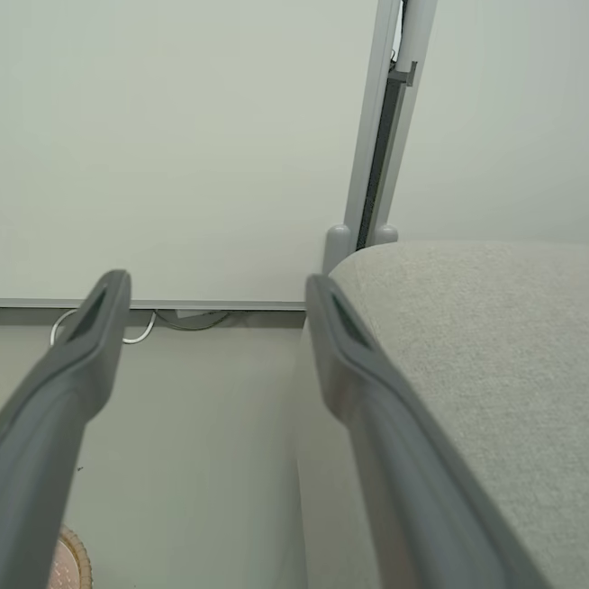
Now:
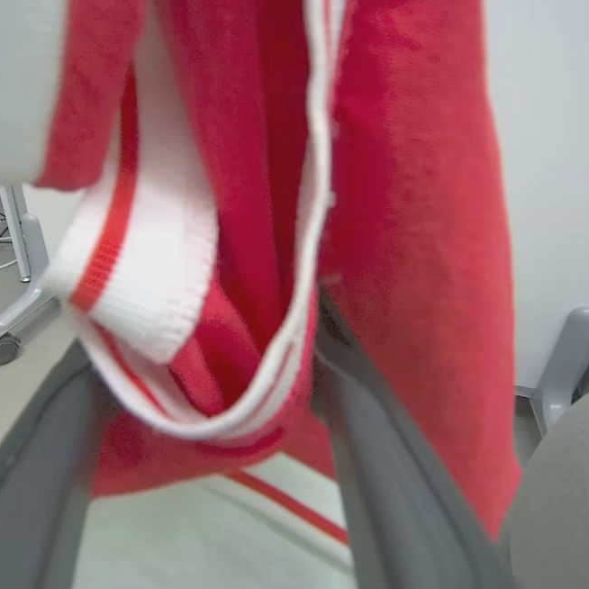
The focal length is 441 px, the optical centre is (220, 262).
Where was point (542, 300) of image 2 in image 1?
[301, 230]
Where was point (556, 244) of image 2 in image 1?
[305, 176]
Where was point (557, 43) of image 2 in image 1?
[271, 6]
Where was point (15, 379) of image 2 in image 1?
out of view
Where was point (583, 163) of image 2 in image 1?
[310, 106]
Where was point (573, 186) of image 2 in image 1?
[307, 126]
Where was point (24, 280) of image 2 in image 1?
out of view
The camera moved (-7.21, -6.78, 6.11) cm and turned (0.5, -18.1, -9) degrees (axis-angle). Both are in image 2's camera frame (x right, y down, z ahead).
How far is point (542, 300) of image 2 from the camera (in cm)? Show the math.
Same point in image 1: (301, 230)
Lens distortion: too large to triangulate
Depth by eye ≈ 60.2 cm
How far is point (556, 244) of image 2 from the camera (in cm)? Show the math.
Same point in image 1: (305, 176)
Lens distortion: too large to triangulate
Depth by eye ≈ 56.2 cm
